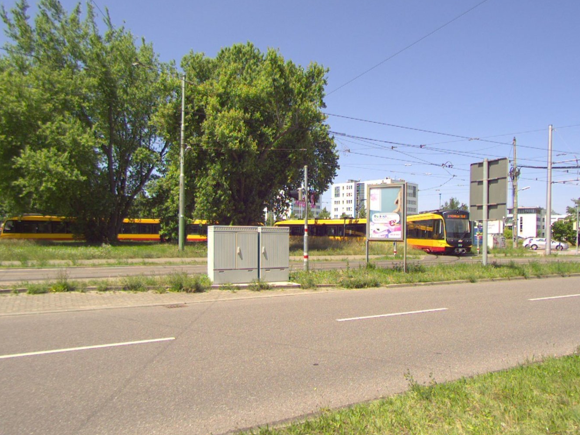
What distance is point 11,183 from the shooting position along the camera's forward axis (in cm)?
3429

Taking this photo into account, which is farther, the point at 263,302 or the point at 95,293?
the point at 95,293

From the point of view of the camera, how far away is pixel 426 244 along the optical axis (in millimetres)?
34882

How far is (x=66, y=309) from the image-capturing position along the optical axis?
27.8ft

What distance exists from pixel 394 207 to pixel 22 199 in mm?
32830

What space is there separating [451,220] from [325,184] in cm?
1597

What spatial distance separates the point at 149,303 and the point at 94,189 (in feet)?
109

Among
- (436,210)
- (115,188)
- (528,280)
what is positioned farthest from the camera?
(115,188)

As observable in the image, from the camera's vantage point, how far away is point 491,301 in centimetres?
976

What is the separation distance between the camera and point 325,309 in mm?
8609

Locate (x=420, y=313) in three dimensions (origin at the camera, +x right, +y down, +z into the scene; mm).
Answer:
(2507, 1785, 8242)

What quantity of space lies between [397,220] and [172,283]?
7948 mm

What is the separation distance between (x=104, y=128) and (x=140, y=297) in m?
35.7

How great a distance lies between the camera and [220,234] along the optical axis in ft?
40.0

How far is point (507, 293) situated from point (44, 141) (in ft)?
106

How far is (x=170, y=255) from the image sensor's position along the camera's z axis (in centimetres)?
2206

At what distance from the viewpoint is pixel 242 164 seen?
87.4ft

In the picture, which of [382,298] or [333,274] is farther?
[333,274]

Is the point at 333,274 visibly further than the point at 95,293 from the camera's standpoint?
Yes

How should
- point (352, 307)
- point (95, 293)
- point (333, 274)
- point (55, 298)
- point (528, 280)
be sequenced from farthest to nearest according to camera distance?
point (528, 280) → point (333, 274) → point (95, 293) → point (55, 298) → point (352, 307)

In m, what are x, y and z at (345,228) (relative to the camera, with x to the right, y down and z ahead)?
(6.98, 1.31, 53.92)

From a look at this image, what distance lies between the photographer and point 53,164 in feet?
95.0

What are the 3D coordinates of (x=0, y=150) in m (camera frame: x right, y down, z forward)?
(-21.87, -4.89, 32.16)
